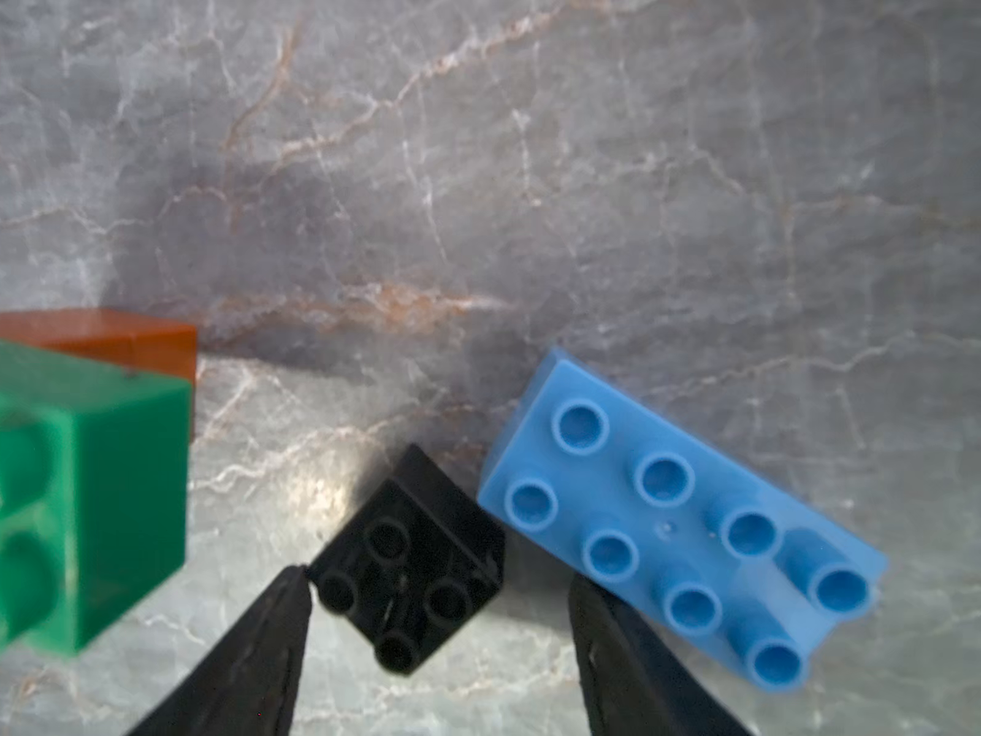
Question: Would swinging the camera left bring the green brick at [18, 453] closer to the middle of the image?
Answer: yes

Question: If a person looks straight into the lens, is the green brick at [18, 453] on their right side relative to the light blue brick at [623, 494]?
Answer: yes

